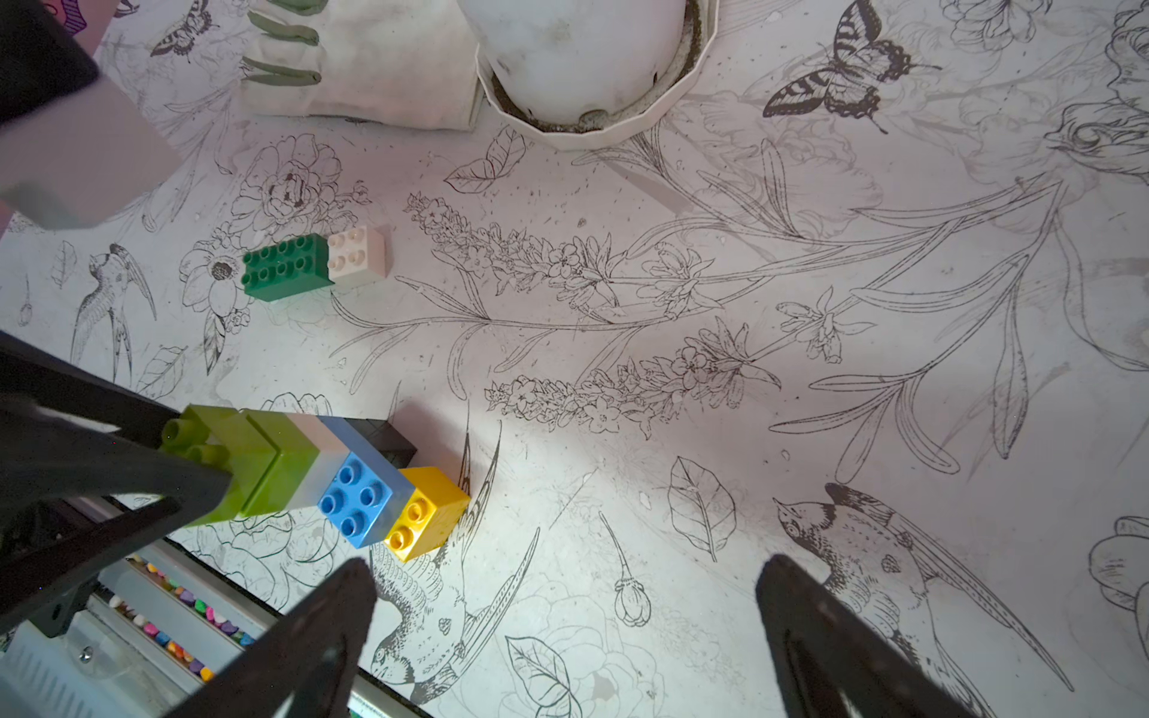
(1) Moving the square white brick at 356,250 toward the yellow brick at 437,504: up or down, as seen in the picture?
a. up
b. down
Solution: b
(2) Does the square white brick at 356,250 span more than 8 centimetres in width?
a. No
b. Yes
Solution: a
